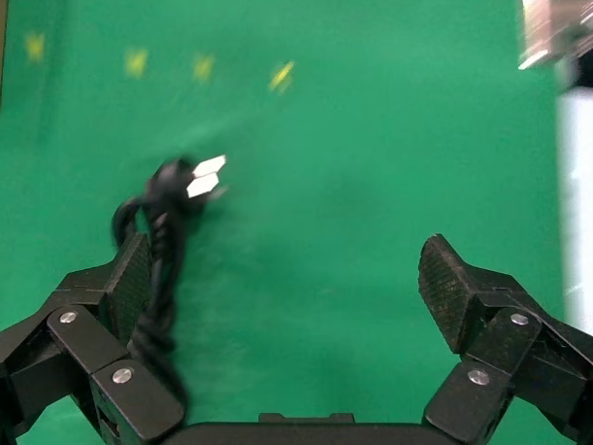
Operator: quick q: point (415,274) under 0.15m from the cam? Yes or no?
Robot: no
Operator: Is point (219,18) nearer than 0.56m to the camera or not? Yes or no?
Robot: yes
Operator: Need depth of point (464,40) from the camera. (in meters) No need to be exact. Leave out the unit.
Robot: 0.25
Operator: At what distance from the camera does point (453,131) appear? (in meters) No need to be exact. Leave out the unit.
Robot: 0.24
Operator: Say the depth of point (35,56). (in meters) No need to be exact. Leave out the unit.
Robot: 0.24
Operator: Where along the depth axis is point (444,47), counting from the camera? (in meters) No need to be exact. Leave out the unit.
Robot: 0.25
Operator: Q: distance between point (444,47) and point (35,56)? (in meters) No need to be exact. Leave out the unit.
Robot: 0.24
